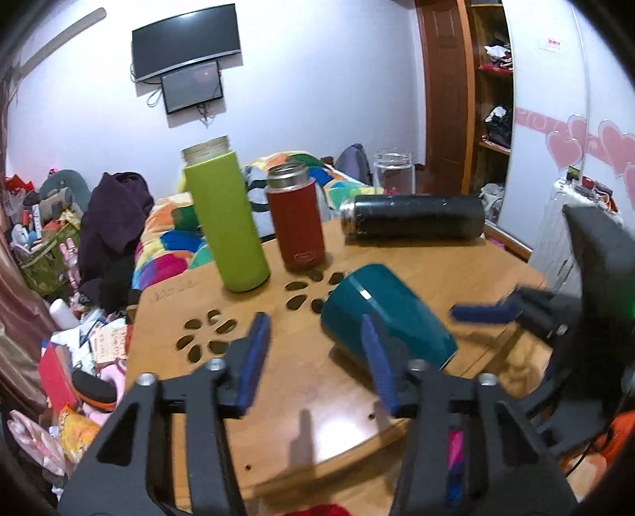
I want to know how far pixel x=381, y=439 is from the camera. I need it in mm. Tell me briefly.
Somewhere near 133 mm.
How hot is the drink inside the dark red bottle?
The photo can't show the temperature of anything inside the bottle, or whether it holds a drink at all.
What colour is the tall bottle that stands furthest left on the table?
Lime green
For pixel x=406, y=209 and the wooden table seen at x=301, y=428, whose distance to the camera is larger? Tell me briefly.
That's pixel x=406, y=209.
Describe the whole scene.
A wooden table with paw-print cutouts holds several bottles and cups, some upright and some lying on their sides, with black and blue gripper jaws reaching in from the bottom and right. Behind it is a cluttered room with a colourful blanket, piles of clothes and other belongings, and a screen mounted on a pale wall. On the right are a wooden door, open shelves and white panels decorated with pink hearts.
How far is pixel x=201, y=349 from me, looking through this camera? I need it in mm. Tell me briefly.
Depth: 223 mm.
